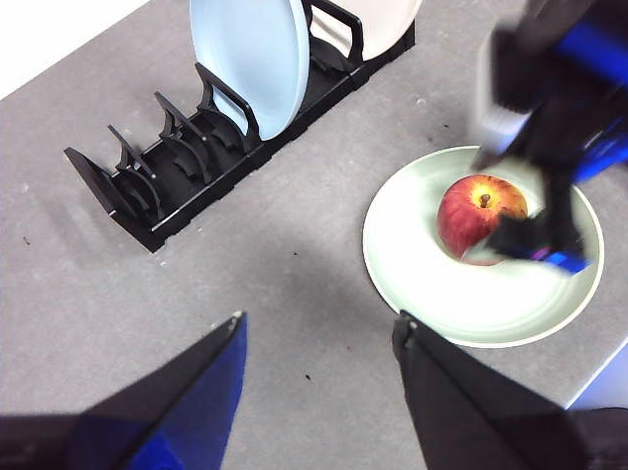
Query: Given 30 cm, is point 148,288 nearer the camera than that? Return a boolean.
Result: false
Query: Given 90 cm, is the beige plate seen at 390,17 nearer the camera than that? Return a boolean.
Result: true
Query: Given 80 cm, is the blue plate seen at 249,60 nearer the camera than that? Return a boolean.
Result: true
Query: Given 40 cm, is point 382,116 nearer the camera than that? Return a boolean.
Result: false
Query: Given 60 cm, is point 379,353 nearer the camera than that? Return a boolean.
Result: true
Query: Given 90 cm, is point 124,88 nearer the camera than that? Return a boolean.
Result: true
